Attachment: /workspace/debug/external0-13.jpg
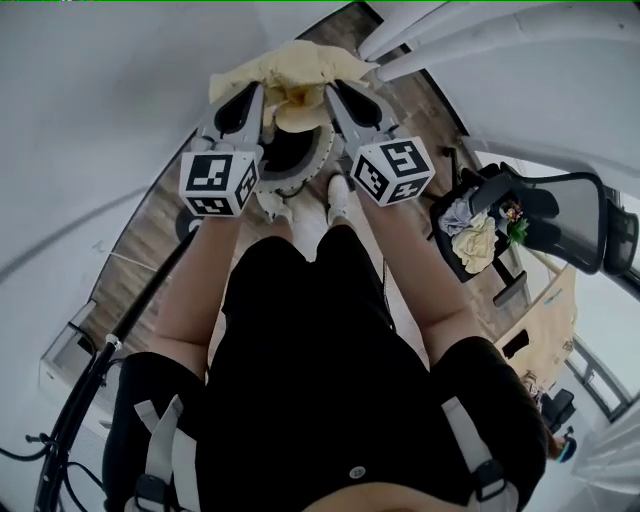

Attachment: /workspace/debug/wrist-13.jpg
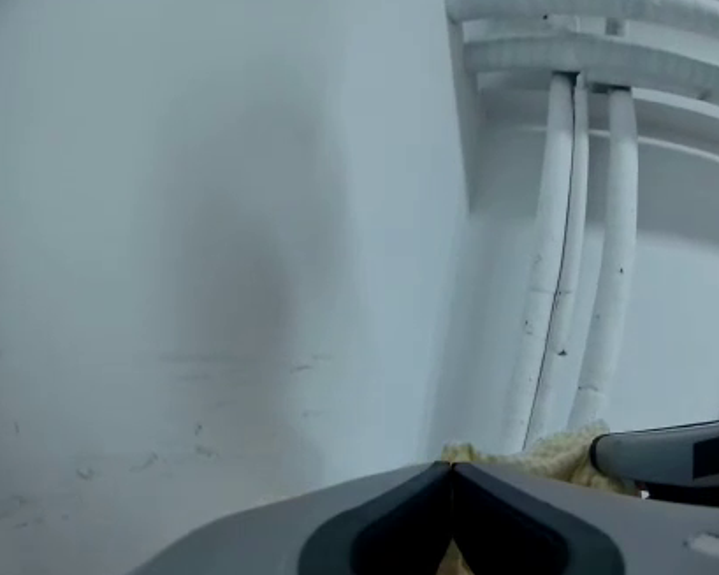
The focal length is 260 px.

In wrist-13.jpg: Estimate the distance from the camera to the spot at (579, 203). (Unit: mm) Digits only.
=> 555
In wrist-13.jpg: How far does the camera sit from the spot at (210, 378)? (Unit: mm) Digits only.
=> 296
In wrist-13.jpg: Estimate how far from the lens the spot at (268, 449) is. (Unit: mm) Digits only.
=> 353
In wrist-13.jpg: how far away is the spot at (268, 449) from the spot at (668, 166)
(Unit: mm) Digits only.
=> 1418
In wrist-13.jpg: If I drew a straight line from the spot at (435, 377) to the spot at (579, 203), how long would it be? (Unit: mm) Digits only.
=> 714
